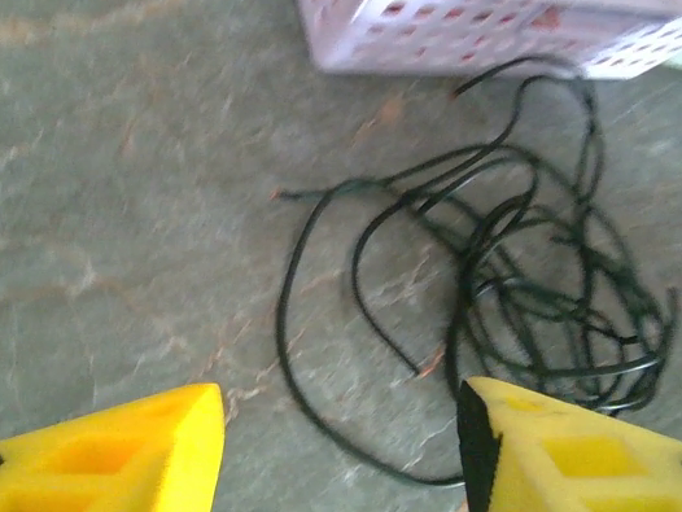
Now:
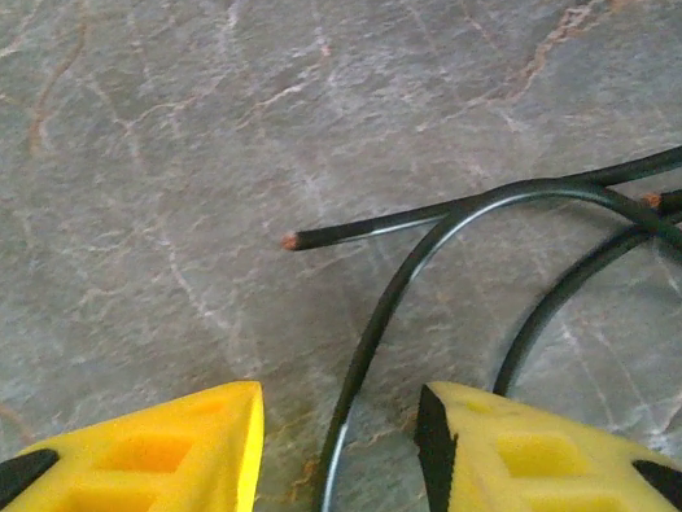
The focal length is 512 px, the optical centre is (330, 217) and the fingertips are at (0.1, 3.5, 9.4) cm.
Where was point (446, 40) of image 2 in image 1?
[321, 125]
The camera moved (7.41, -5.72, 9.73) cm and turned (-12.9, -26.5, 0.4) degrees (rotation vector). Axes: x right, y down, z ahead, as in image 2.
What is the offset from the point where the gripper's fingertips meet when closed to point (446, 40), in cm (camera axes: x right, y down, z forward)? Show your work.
Same point in image 1: (321, 125)
Lens distortion: small
With the camera's turn undone = (321, 125) rotated by (12.9, 26.5, -0.4) degrees = (583, -23)
Shift in x = 583 − 446 = 137 px
Pixels from centre = 583 − 330 = 253 px
Depth = (focal length × move right − pixels from centre × move ahead) / shift = (512 × 7.41 − 253 × 9.73) / 137 = (3793.92 − 2461.69) / 137 = 1332.23 / 137 = 9.7 cm
Right of the camera = (x − centre x) × depth / focal length = (446 − 330) × 9.7 / 512 = 2.2 cm
Down from the camera = (y − centre y) × depth / focal length = (40 − 217) × 9.7 / 512 = -3.4 cm
From the fingertips = (right, down, depth) − fingertips = (2.2, -3.4, 9.7) − (0.1, 3.5, 9.4) = (2.1, -6.9, 0.3) cm
Between the fingers? no
